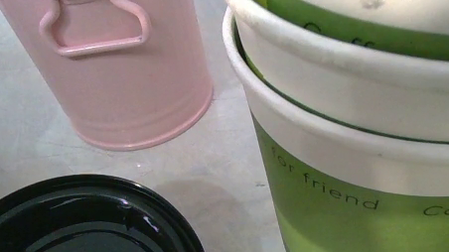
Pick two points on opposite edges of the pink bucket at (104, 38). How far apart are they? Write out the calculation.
Real size ≈ 8.6 cm
Edge pixels: (25, 49), (195, 11)
Size in the image = √((195 − 25)² + (49 − 11)²) = 174 px
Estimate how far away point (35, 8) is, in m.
0.16
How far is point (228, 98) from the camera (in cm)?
24.6
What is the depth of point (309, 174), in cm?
8.6
